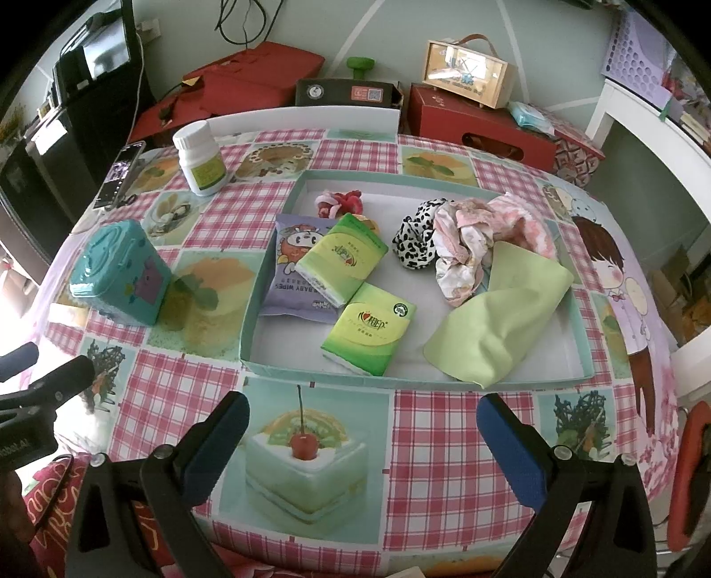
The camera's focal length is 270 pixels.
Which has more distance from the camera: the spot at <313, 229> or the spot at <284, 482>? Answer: spot at <313, 229>
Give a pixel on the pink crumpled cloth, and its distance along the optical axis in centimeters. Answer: <480, 231>, 19.9 cm
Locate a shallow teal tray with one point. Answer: <267, 276>
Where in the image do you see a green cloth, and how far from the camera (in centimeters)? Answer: <498, 325>, 18.6 cm
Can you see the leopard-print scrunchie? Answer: yep
